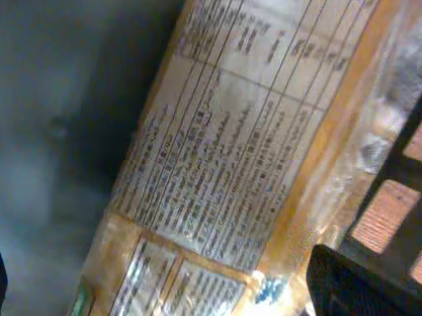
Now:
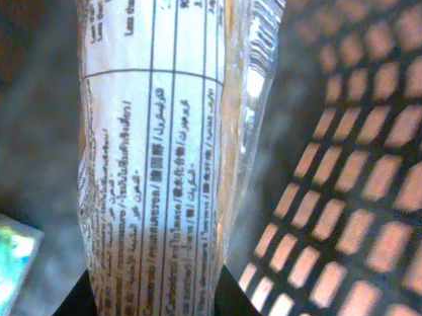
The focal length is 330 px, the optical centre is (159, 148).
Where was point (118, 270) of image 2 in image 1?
moved
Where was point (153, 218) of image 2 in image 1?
moved
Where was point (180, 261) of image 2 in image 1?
moved
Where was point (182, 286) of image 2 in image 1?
moved
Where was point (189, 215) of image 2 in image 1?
moved
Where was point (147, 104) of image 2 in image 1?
moved
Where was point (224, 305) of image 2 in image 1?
on the gripper
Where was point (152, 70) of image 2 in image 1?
moved
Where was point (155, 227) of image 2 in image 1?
moved
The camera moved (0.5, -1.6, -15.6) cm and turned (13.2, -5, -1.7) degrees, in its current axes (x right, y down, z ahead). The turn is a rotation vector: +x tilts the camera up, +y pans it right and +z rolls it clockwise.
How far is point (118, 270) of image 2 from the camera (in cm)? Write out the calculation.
Match in image 1: it moved, so can't triangulate
Depth ≈ 6.3 cm
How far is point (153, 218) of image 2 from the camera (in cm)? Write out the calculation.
Match in image 1: it moved, so can't triangulate
Depth ≈ 6.1 cm
